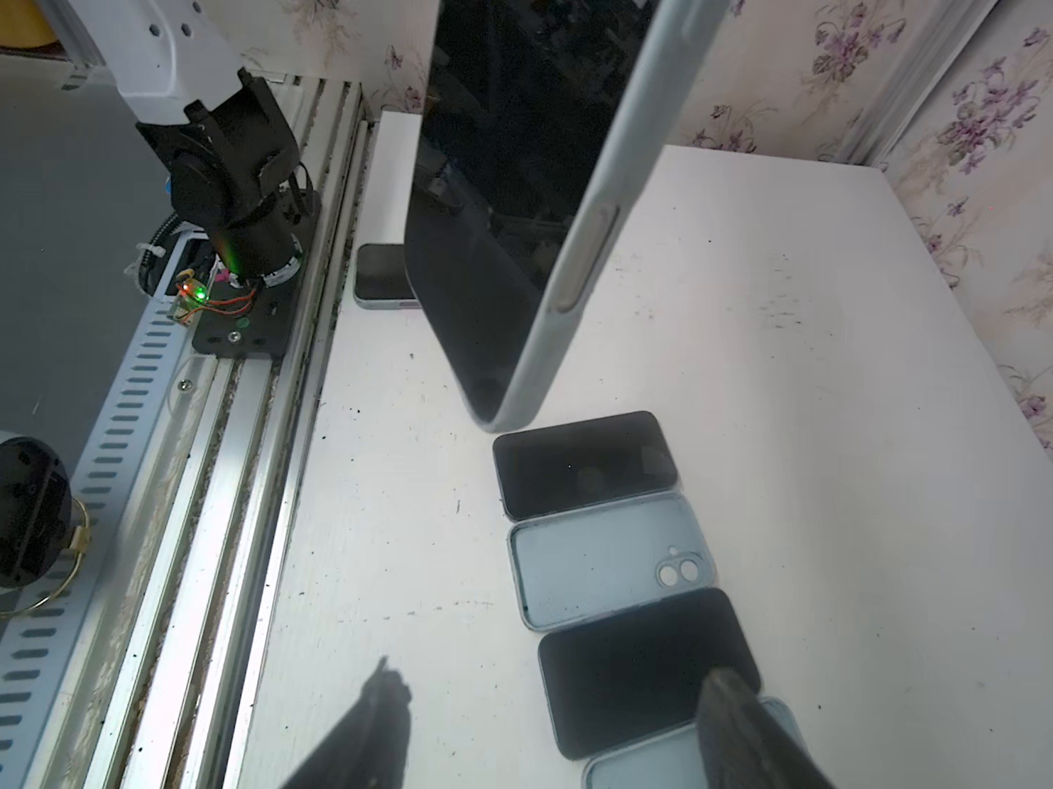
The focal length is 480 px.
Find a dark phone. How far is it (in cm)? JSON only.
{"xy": [624, 666], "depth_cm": 32.8}
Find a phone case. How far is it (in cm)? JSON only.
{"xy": [610, 557], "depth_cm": 36.5}
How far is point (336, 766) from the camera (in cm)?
6.7
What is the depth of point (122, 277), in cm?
42.5
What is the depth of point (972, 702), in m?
0.36
